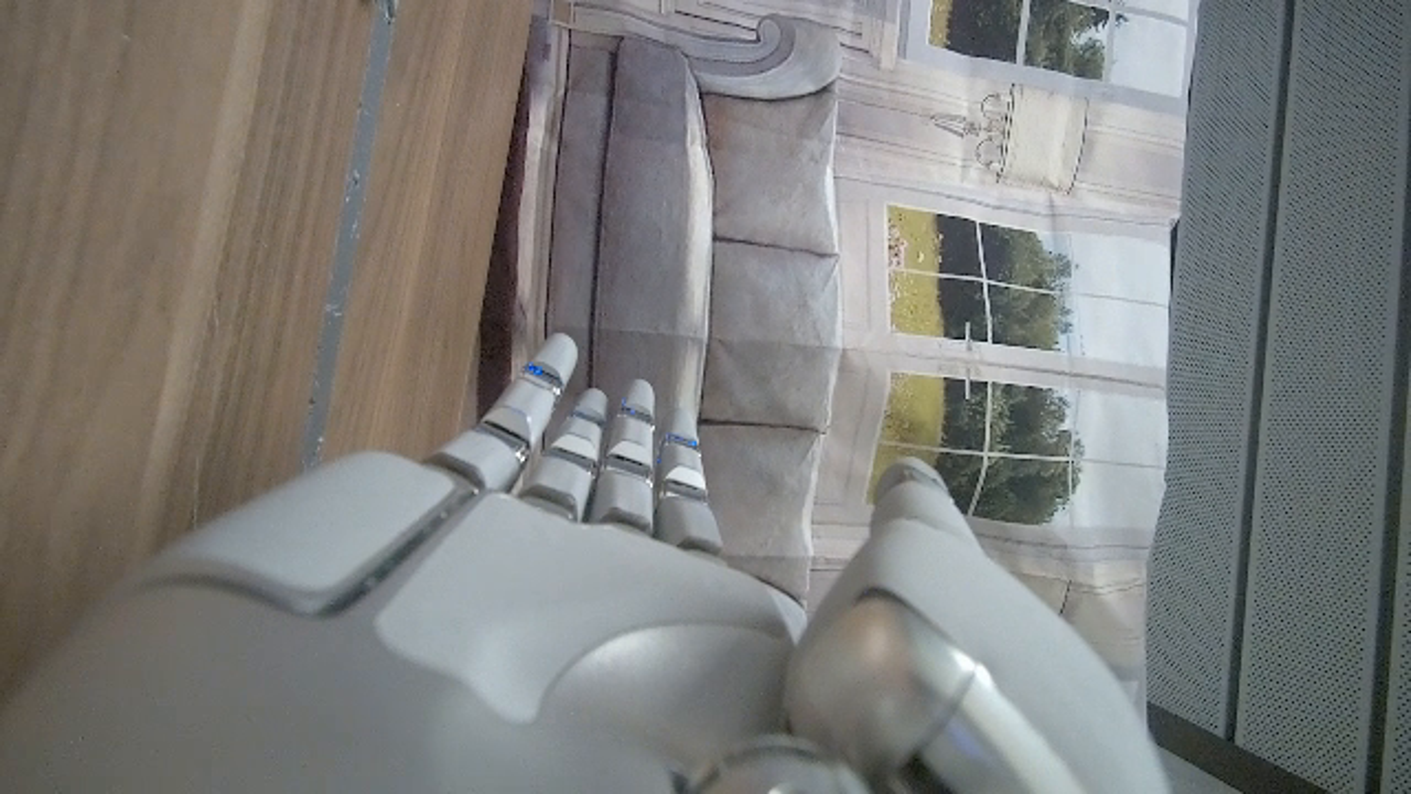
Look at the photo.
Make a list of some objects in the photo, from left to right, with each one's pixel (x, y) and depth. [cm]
- printed fabric backdrop: [1019, 353]; 59.0 cm
- grey perforated panel: [1235, 73]; 119.3 cm

